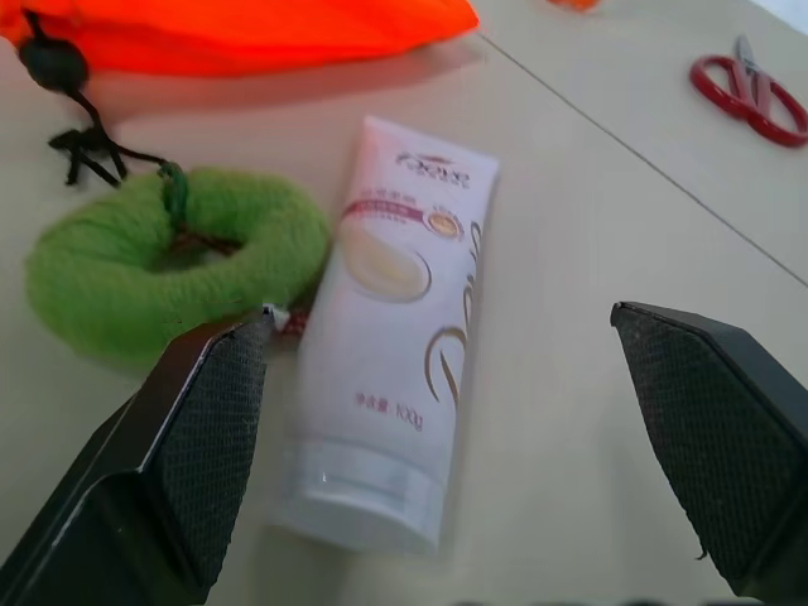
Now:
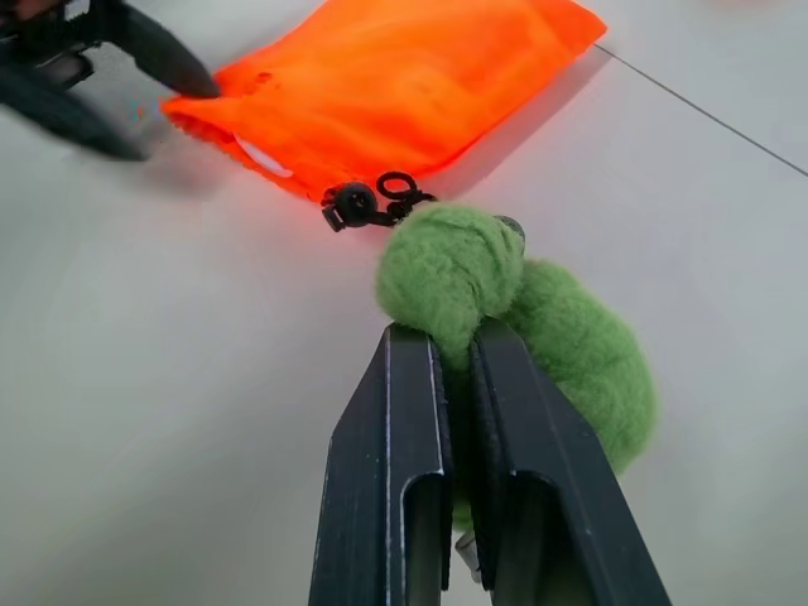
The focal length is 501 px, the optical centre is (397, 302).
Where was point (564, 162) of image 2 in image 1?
[398, 98]
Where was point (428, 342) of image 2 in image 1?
on the gripper
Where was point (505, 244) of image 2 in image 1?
moved
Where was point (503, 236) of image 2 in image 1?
moved
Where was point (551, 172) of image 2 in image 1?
[384, 103]
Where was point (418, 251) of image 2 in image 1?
moved
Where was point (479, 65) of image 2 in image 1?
out of view
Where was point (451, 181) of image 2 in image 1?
[278, 88]
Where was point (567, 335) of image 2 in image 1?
moved
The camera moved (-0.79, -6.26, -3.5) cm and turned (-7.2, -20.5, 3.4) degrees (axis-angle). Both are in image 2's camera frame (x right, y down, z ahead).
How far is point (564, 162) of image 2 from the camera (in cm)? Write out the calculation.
Match in image 1: (398, 98)
Lens distortion: small
Corrected for the turn = (398, 98) rotated by (7.2, 20.5, -3.4) degrees = (576, -3)
Disparity in y = -3 − 162 = -165 px
Pixels from centre = -3 − 302 = -305 px
Depth = (focal length × move down − pixels from centre × move ahead) / disparity = (501 × (-6.26) − (-305) × (-3.5)) / (-165) = (-3136.26 − 1067.5) / (-165) = -4203.76 / (-165) = 25.5 cm
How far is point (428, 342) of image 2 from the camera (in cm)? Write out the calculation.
Match in image 1: it moves with the camera, so can't triangulate
Estimated depth ≈ 7.8 cm
